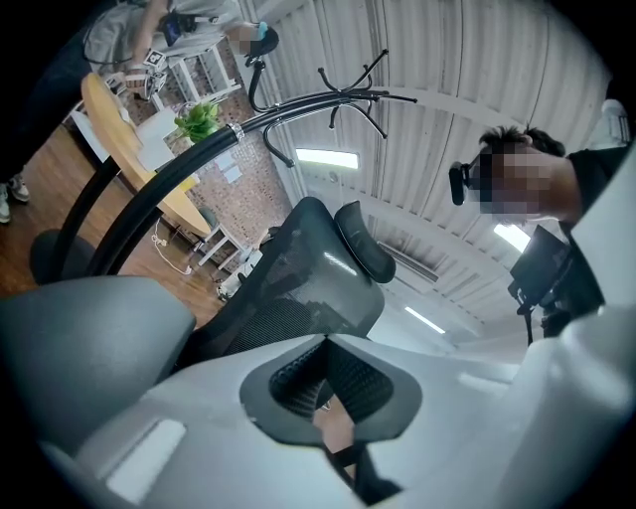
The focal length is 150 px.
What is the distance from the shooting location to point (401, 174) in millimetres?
1804

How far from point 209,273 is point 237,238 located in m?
1.049

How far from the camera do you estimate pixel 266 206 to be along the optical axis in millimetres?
3170

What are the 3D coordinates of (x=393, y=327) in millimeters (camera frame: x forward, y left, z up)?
(3664, -1944, -1951)

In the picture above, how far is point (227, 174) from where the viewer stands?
7.312ft

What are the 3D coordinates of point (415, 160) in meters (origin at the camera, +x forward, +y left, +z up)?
(1.517, -1.184, 1.217)

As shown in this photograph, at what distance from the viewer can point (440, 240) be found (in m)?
1.874

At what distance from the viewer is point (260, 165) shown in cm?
260.8

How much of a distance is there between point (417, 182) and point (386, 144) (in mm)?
666

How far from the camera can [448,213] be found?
1667 mm

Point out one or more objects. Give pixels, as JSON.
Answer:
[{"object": "armrest", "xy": [90, 338]}]

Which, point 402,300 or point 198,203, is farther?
point 402,300

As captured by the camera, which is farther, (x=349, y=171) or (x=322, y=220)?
(x=349, y=171)

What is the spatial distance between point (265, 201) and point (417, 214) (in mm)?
2987

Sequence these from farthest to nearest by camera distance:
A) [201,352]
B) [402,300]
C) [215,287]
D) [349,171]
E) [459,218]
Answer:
[402,300] > [349,171] > [215,287] > [459,218] > [201,352]

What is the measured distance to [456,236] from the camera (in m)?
1.778

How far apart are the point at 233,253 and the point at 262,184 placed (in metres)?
1.613

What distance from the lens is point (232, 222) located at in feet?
8.962
